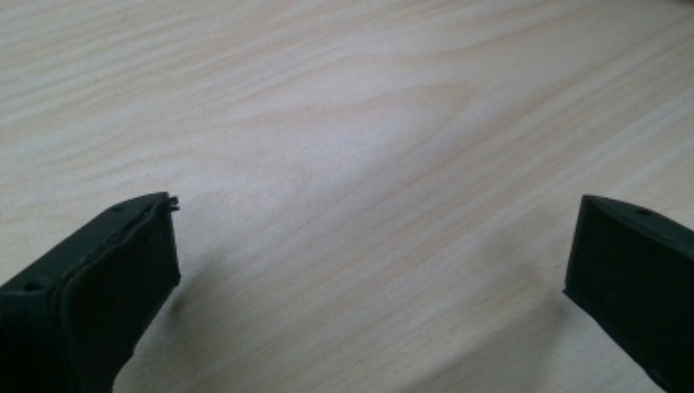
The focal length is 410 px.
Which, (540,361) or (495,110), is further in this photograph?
(495,110)

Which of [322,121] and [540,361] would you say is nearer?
[540,361]

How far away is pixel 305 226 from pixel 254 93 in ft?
0.16

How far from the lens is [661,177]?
0.395ft

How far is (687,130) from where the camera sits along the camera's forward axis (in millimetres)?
127

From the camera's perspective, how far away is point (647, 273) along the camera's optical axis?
72 millimetres

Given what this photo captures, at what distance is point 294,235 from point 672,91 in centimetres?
12.9

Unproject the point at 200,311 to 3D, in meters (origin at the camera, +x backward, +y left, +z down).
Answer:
(-0.102, 0.037, 0.029)

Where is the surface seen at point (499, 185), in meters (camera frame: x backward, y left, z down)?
(-0.118, -0.044, -0.003)

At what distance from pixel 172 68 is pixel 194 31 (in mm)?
17

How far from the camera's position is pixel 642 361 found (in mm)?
75

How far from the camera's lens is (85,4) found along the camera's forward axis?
141 millimetres

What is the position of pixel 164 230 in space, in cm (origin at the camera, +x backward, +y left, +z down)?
(-8.1, 3.6, 0.7)

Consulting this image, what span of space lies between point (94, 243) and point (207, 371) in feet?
0.16

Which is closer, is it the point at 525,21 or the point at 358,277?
the point at 358,277

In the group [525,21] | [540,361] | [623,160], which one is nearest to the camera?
[540,361]

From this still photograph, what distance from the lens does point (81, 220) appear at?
4.32 inches

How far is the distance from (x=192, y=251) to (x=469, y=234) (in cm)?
7.5

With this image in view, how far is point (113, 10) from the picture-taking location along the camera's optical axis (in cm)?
14.0

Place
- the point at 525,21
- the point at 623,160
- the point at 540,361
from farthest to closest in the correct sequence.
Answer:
the point at 525,21, the point at 623,160, the point at 540,361

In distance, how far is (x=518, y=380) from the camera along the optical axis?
9.8 cm

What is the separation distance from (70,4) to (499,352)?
0.582 ft

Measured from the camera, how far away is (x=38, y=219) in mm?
109
